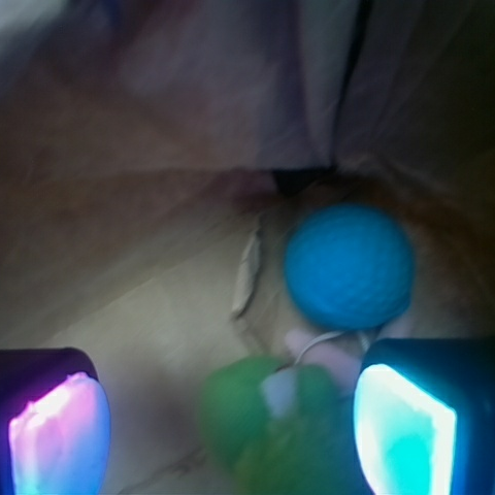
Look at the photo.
**Question:** Which way would a fan aimed from the blue ball at the green plush toy push the air, left or right as seen by the camera?
A) right
B) left
**Answer:** B)

**Question:** Scanning the photo from right to left, which object comes up first: the green plush toy or the blue ball?
A) the green plush toy
B) the blue ball
**Answer:** B)

**Question:** When handing tools across in bottom-to-top image order, which of the blue ball or the green plush toy passes over last?
A) the green plush toy
B) the blue ball
**Answer:** B)

**Question:** Suppose the image is a map with north at the bottom. Is the blue ball north of the green plush toy?
A) yes
B) no
**Answer:** B)

